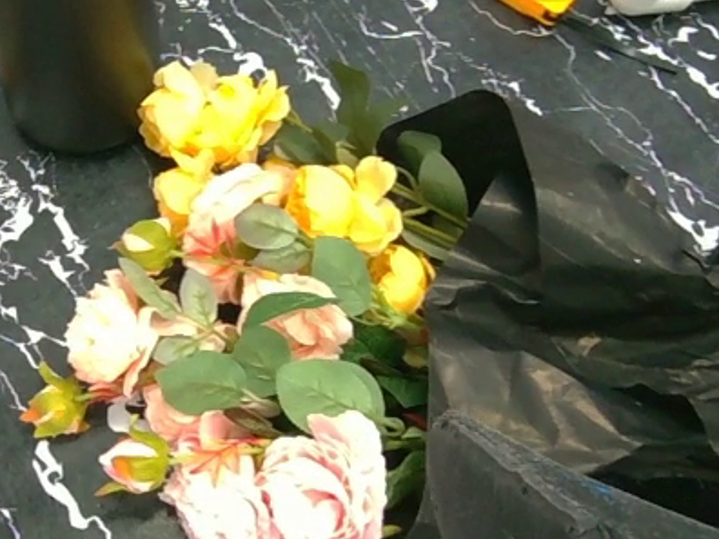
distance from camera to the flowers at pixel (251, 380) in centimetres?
About 37.5 cm
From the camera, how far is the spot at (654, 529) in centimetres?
About 9.5 cm
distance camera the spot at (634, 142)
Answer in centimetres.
About 54.1 cm
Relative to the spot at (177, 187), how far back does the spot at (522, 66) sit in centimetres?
About 13.6 cm
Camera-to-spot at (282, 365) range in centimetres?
About 37.8 cm
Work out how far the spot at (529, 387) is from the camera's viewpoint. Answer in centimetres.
About 37.7 cm
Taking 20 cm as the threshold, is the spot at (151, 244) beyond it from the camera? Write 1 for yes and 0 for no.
1
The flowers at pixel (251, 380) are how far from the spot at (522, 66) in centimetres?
About 29.9 cm
